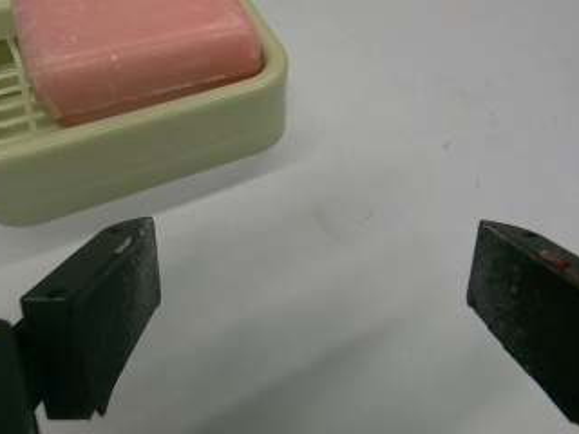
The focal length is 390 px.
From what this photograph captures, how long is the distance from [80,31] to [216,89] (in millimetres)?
46

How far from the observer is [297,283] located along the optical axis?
138 mm

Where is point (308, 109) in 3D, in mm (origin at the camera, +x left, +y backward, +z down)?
(-9, -180, -49)

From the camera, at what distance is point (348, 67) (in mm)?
198

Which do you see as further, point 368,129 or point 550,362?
point 368,129

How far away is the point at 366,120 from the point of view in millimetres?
181

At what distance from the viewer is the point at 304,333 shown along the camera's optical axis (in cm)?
12.9

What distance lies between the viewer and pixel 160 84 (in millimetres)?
129

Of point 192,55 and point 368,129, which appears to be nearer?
point 192,55

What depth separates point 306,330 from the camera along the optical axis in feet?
0.427

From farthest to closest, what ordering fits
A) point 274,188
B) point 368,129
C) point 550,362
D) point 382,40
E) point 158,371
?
point 382,40
point 368,129
point 274,188
point 158,371
point 550,362

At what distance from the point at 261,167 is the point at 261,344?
7.1 cm

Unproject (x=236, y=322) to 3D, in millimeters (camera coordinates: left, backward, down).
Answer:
(18, -128, 35)

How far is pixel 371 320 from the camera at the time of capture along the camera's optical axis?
134 millimetres

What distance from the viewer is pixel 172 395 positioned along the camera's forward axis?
11.6cm

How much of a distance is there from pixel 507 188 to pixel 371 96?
0.073 m

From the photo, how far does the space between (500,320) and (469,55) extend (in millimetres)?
176

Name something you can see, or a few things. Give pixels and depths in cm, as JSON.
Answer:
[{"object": "cream soap dish", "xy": [109, 158], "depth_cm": 12.9}]
